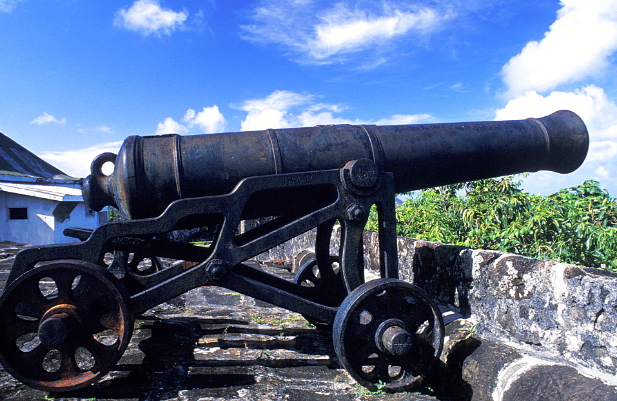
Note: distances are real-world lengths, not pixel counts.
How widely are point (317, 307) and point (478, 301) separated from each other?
3.19 feet

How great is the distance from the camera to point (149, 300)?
2.52 m

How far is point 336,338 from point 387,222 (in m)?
0.76

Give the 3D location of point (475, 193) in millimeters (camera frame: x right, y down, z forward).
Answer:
(2093, -89, 5778)

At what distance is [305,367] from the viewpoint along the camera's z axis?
280 cm

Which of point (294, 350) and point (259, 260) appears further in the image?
point (259, 260)

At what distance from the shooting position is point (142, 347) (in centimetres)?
307

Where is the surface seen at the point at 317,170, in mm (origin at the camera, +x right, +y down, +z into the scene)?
(54, -177, 2751)

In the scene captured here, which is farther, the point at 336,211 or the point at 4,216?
the point at 4,216

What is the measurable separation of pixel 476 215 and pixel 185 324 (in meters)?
3.54

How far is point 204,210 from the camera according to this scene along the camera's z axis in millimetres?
2594

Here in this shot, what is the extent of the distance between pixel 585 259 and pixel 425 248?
5.98 ft

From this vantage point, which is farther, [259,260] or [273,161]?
[259,260]

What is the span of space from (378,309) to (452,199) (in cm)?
383

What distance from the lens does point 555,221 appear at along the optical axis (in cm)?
445

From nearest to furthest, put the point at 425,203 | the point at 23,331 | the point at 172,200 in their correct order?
1. the point at 23,331
2. the point at 172,200
3. the point at 425,203

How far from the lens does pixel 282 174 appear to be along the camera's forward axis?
271 centimetres

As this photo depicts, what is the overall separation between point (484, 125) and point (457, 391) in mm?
1736

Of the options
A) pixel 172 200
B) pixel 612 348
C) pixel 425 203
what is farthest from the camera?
pixel 425 203

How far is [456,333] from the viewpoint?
2672 mm

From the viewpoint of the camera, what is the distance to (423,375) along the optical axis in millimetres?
2491

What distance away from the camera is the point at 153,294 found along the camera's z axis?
2530 millimetres

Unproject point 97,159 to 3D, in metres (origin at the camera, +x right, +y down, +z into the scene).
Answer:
(-1.38, -0.26, 3.00)
